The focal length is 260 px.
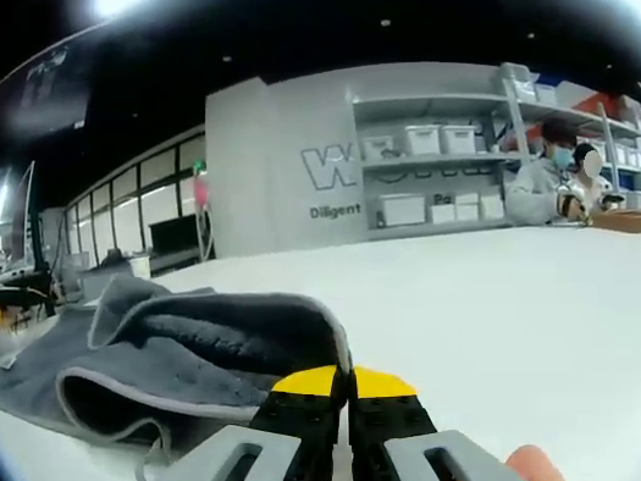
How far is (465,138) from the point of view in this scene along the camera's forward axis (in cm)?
176.3

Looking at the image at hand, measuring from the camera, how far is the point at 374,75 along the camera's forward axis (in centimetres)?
243.4

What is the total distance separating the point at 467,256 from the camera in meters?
0.492

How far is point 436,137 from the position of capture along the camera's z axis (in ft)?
5.892

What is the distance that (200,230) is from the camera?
8.581 ft

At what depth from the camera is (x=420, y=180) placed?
245.4 centimetres

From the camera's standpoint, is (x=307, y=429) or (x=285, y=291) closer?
(x=307, y=429)

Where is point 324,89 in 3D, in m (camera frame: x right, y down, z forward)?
(0.016, -1.690, 2.547)

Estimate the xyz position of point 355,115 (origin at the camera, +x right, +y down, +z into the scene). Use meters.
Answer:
(0.315, -1.176, 2.209)

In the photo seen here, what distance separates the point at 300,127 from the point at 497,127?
7.229 feet

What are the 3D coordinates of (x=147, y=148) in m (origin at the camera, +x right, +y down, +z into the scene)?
(-2.909, -1.552, 3.408)

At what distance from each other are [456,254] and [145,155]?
4693 mm

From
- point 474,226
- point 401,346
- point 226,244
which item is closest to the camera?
point 401,346

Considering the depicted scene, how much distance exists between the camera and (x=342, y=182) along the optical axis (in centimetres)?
262.8

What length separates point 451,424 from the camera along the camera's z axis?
0.321ft

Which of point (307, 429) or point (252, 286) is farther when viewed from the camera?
point (252, 286)

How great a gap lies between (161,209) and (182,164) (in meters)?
0.815

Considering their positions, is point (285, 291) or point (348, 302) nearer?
point (348, 302)

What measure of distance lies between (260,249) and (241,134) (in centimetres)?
130.7

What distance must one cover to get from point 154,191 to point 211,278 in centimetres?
400.5

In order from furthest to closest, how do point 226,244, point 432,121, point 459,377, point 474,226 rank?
point 226,244 > point 432,121 > point 474,226 > point 459,377

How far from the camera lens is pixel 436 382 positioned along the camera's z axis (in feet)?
0.456

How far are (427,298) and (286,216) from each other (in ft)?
8.263
